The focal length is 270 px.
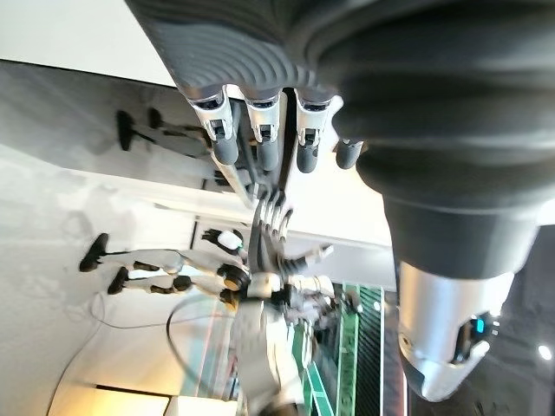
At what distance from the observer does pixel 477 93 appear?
0.050 metres

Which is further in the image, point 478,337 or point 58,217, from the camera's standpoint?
point 58,217

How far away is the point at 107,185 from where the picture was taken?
1244mm

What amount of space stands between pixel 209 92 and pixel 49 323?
53.44 inches

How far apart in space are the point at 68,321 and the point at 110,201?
0.544 m

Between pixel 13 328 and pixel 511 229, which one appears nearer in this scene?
pixel 511 229

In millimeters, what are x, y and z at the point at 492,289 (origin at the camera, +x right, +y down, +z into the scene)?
(66, 21, 86)

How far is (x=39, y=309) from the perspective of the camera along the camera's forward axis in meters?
0.983

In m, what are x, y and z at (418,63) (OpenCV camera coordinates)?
(0.026, -0.030, 0.052)

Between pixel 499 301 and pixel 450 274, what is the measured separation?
0.029 metres

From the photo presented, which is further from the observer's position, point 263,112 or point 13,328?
point 13,328

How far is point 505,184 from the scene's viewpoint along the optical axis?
0.059 m

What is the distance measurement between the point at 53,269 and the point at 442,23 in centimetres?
133.2

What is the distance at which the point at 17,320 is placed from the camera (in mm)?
894

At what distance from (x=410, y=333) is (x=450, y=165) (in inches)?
3.26

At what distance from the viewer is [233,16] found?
66 mm

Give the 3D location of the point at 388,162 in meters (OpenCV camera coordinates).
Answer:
(0.027, -0.016, 0.071)

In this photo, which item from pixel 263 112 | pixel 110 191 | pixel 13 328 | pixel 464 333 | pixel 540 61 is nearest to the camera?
pixel 540 61

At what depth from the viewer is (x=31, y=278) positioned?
92.6cm

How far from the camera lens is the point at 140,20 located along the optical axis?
7.2cm

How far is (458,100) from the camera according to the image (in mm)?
52

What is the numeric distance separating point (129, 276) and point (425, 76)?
1687mm

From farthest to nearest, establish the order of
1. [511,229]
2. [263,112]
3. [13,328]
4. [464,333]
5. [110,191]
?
[110,191]
[13,328]
[263,112]
[464,333]
[511,229]
